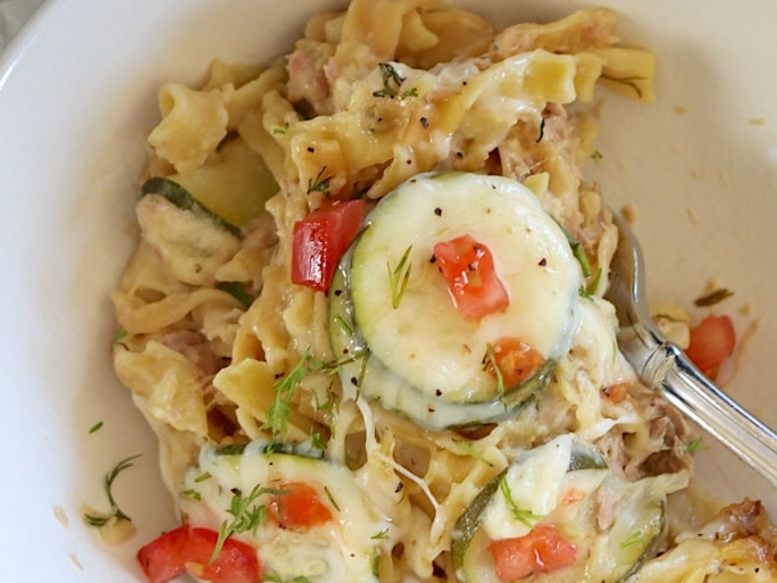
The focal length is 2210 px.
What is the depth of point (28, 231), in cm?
43.7
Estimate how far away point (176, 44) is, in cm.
44.8
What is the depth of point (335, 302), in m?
0.426
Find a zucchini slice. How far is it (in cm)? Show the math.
Location: (427, 314)
Endpoints: (392, 409), (518, 183)
Span in the image = sqrt((518 - 392)**2 + (409 - 183)**2) = 259 px
Actual span ~ 4.9 cm
Distance from the camera = focal length * actual span / span in the image = 2210 * 4.9 / 259 = 41.8 cm
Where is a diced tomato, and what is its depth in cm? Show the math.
Location: (199, 558)
Endpoints: (136, 554), (257, 563)
Span in the image = sqrt((257 - 136)**2 + (563 - 554)**2) = 121 px
Actual span ~ 2.4 cm
Distance from the camera = focal length * actual span / span in the image = 2210 * 2.4 / 121 = 43.8 cm
